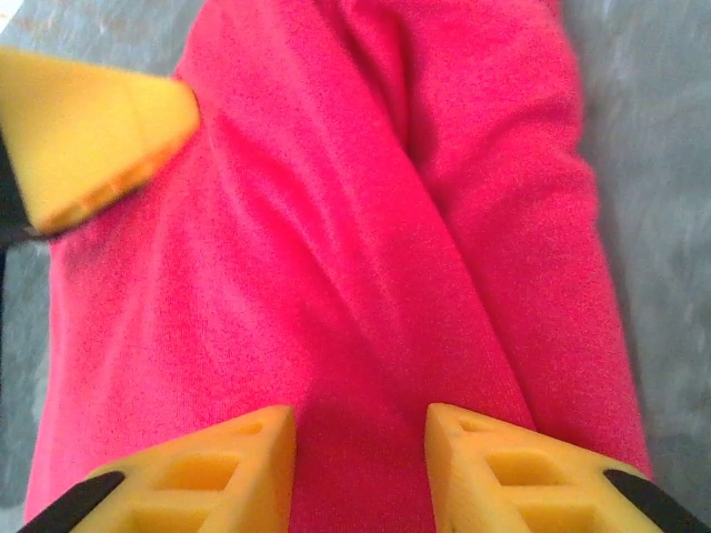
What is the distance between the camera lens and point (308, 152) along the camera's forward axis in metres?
0.108

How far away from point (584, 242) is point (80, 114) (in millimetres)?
145

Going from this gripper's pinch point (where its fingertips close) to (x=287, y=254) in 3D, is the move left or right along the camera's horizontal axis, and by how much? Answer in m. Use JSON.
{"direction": "left", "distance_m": 0.019}

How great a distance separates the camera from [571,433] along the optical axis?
0.078 metres

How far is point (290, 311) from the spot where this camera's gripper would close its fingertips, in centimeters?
3.2

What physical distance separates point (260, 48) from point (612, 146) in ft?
0.304

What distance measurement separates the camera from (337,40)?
10.7cm

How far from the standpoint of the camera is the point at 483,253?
9.1cm

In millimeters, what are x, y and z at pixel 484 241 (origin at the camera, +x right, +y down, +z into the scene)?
(26, -4, 91)

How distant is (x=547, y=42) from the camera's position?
0.293 feet

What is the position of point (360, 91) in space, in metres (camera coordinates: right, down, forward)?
(0.000, -0.041, 0.103)

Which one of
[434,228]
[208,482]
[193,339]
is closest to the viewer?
[208,482]

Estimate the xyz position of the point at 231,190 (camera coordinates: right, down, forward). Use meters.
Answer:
(-0.036, -0.020, 0.122)

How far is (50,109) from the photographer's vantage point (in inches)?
5.13

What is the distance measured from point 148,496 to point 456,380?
56 mm

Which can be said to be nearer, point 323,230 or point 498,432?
point 498,432

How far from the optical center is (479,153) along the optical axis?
0.304ft

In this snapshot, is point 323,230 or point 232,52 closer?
point 323,230

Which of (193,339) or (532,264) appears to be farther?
(193,339)

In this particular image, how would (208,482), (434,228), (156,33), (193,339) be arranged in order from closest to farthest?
(208,482) < (434,228) < (193,339) < (156,33)

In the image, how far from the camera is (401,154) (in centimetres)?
9.8

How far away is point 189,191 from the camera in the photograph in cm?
13.7

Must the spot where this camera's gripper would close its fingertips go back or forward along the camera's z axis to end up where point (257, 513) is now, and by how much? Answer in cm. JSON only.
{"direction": "back", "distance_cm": 3.0}

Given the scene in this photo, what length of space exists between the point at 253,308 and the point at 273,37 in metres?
0.072

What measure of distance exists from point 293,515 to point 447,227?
7.3 centimetres

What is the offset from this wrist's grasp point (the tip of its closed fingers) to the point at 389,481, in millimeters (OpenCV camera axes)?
(6, 11, -3)

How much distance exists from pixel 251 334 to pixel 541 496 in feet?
0.243
